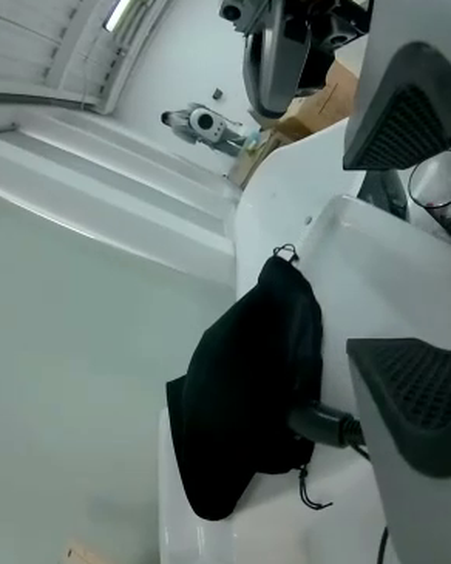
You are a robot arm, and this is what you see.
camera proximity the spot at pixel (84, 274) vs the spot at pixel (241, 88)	The spot at pixel (84, 274).
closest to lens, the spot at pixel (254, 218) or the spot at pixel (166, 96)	The spot at pixel (254, 218).
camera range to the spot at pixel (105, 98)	3.0m.
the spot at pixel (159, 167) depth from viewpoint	1.9m.
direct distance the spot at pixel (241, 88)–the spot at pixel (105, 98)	2.4m.
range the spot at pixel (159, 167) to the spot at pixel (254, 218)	1.1m.
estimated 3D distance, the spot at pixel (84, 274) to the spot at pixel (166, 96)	4.0m.
